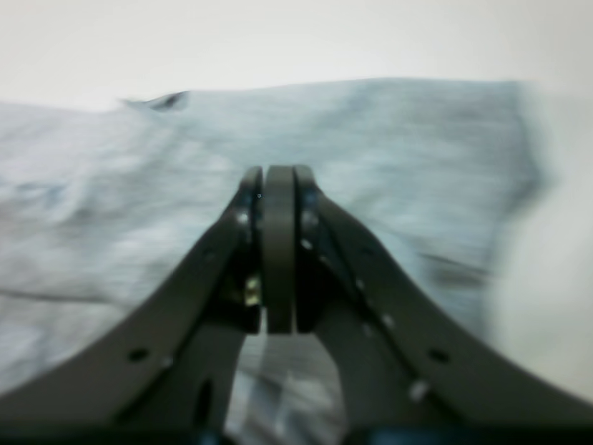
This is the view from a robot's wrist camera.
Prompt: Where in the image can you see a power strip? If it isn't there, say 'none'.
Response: none

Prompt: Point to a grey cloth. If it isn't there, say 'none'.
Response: 69,195

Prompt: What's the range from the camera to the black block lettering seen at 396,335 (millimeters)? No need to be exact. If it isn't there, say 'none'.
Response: none

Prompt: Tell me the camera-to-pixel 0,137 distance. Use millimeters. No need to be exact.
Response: about 244mm

